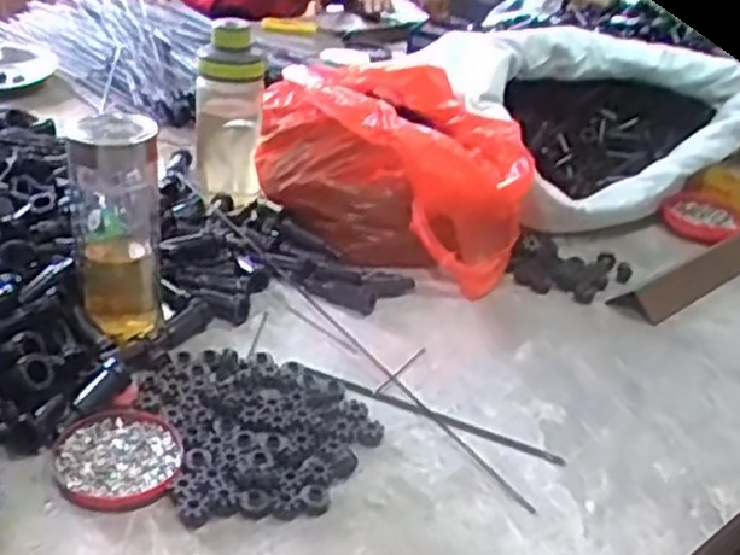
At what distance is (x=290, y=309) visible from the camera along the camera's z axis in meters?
0.727

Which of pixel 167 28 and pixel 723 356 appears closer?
pixel 723 356

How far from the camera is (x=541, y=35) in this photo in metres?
1.015

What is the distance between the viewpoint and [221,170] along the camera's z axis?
85.9 cm

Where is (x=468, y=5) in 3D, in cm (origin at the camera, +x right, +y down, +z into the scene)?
(19.5, -53.7, 167.5)

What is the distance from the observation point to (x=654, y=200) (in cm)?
95.7

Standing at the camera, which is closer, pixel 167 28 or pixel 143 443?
pixel 143 443

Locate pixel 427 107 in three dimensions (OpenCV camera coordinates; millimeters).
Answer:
(62, -183, 914)

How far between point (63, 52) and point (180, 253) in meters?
0.691

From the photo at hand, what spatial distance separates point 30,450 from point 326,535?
20.0 cm

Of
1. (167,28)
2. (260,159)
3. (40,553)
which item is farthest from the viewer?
(167,28)

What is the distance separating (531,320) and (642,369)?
103mm

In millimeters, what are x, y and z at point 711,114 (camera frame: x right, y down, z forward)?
(402, -193, 1015)

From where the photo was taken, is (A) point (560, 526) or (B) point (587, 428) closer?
(A) point (560, 526)

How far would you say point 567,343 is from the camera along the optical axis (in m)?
0.731

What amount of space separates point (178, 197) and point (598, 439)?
0.456 m

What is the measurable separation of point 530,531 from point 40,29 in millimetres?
1154

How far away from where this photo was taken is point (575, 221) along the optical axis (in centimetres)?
87.2

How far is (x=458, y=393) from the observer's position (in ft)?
2.147

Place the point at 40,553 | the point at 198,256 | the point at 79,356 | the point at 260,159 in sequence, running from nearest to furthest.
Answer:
the point at 40,553 → the point at 79,356 → the point at 198,256 → the point at 260,159

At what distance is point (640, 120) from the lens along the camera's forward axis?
1.019 m

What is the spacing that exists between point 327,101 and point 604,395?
373 millimetres

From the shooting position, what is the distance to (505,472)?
583 millimetres
